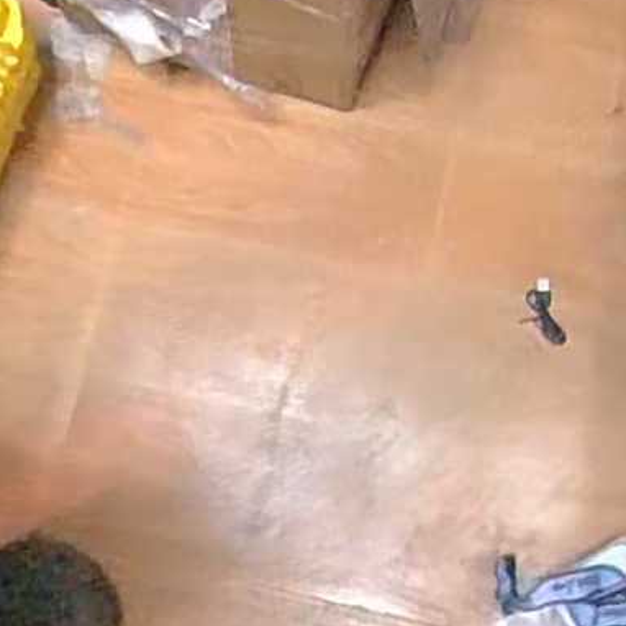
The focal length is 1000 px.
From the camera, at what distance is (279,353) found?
95.5cm

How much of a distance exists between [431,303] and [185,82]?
1.077ft

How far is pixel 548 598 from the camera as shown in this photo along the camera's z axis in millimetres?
832

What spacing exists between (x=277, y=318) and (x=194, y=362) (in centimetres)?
8.8

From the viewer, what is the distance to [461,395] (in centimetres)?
94.5

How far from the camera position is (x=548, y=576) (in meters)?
0.843

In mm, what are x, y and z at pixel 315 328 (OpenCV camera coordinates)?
(3, 14, 965)

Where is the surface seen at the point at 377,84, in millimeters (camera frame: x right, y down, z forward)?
(65, -229, 984)

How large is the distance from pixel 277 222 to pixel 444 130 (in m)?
0.189

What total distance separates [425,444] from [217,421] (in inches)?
7.54

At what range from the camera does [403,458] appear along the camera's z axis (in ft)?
2.997

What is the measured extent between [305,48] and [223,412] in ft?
1.110

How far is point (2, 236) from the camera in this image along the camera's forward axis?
98.9cm

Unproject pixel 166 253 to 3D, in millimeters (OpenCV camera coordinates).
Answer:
(-142, -59, 982)

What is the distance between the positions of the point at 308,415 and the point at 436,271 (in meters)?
0.183

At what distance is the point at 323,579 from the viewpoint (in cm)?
90.2

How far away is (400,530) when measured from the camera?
90.3 cm

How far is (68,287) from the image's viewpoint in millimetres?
976
